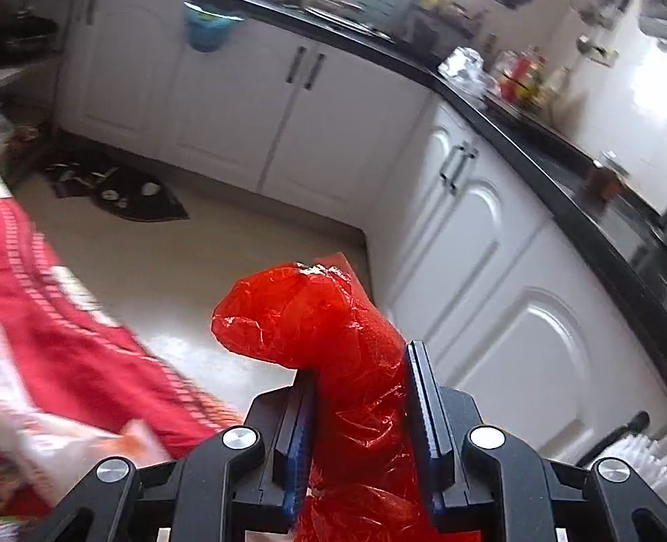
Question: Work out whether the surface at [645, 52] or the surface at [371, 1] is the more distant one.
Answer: surface at [371, 1]

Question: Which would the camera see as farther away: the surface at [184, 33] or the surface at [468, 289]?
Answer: surface at [184, 33]

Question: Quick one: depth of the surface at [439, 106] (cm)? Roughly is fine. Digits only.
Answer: 120

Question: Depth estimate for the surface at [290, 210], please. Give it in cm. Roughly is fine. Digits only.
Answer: 154

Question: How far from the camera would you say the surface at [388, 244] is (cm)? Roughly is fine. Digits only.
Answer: 129

